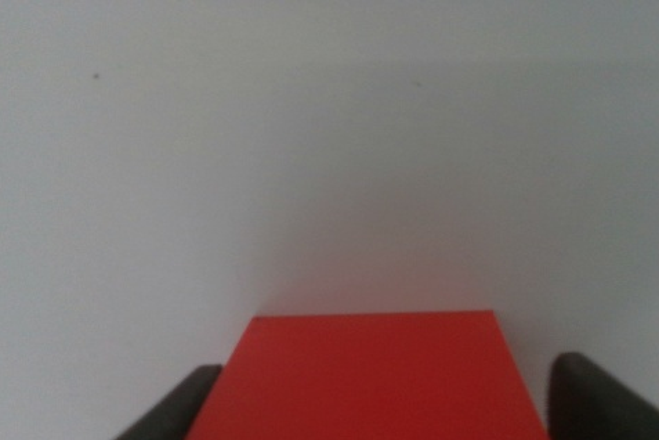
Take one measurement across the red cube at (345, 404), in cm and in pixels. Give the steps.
True span ≈ 5.4 cm
Endpoints: (203, 404), (532, 404)
Span in the image = 532 - 203 = 329 px
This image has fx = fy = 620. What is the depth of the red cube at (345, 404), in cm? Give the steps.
Distance = focal length · true span / span in the image = 620 · 5.4 / 329 = 10.2 cm
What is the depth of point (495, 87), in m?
0.123
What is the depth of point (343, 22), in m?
0.120
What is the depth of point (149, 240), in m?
0.128
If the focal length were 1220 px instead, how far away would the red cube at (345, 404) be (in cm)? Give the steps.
Distance = focal length · true span / span in the image = 1220 · 5.4 / 329 = 20.0 cm
